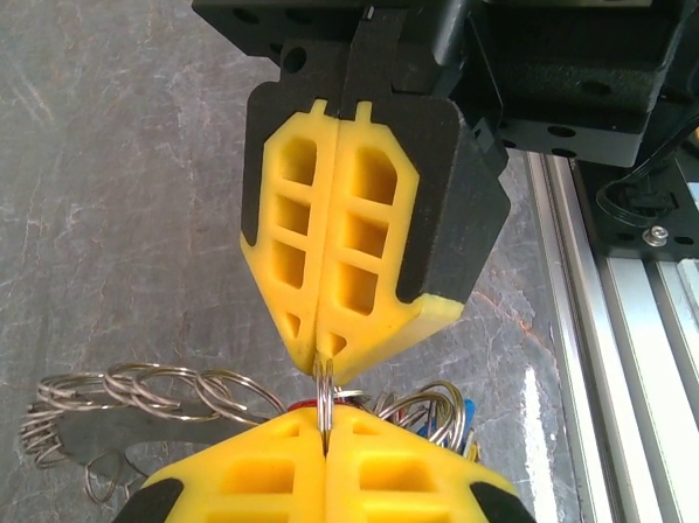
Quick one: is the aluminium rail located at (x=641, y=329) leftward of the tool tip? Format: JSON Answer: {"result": false}
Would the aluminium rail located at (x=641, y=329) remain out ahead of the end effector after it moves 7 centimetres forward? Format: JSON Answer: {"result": true}
